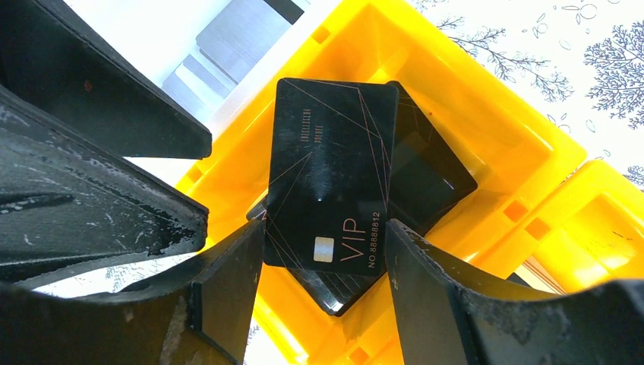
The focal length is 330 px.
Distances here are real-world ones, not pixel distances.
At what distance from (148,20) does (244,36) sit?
0.09 metres

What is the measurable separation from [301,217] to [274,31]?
158 millimetres

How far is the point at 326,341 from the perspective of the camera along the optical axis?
0.643ft

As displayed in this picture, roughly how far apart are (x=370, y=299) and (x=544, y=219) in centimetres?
10.6

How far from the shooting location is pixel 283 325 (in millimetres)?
186

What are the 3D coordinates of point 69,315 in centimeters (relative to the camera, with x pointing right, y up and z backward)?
(-3.2, -1.6, -4.1)

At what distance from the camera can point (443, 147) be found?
0.20 meters

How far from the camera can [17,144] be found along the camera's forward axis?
2.65 inches

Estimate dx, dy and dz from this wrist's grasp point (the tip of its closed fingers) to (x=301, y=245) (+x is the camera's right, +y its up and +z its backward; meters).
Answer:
(-0.010, -0.008, 0.001)

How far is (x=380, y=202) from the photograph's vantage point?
14.5cm

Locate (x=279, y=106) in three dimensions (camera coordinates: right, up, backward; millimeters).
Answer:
(-20, 36, -147)

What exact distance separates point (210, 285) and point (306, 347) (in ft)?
0.41

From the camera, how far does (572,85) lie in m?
0.19

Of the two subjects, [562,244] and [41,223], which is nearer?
[41,223]

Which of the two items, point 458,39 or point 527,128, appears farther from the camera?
point 458,39

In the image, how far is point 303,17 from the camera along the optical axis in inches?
6.01

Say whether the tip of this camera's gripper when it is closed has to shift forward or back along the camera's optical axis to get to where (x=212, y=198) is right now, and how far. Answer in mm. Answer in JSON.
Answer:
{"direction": "forward", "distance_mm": 26}

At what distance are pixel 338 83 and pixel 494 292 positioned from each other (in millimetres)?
107

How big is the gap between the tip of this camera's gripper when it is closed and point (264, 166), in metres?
0.06

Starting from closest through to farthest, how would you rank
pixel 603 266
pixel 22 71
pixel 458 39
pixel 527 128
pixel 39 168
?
pixel 39 168
pixel 22 71
pixel 527 128
pixel 603 266
pixel 458 39

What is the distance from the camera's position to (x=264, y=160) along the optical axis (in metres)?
0.18

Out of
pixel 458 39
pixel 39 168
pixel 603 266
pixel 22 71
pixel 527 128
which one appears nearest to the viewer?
pixel 39 168

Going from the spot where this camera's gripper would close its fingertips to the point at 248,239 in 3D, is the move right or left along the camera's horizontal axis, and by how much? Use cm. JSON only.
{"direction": "left", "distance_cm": 2.7}

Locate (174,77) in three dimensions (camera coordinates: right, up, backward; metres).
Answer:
(-0.119, 0.085, -0.257)

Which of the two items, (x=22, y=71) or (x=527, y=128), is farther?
(x=527, y=128)

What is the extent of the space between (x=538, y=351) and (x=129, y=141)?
0.461 feet

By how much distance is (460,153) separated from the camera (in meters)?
0.20
